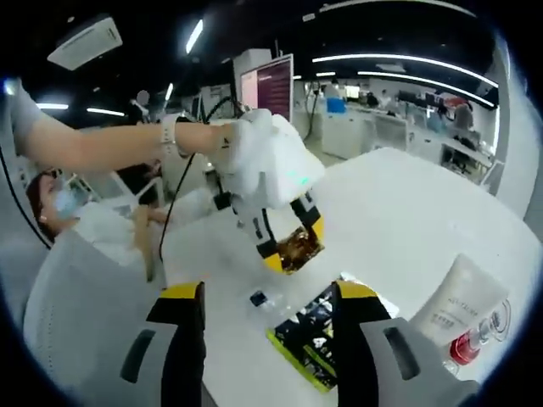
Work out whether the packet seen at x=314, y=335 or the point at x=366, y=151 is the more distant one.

The point at x=366, y=151 is farther.

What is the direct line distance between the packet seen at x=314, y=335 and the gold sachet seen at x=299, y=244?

About 5 inches.

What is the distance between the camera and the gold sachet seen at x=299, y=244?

Roughly 10 inches from the viewpoint.

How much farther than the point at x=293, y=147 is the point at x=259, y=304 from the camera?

4 inches more distance.

